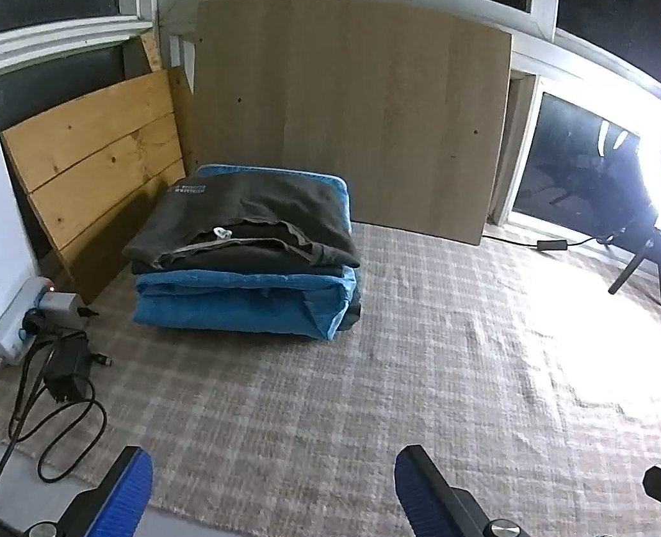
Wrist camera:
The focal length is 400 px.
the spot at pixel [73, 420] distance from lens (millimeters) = 313
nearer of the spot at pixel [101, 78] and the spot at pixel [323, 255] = spot at pixel [323, 255]
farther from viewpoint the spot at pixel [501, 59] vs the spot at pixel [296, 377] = spot at pixel [501, 59]
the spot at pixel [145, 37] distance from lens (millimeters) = 617
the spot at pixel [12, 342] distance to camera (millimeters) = 333
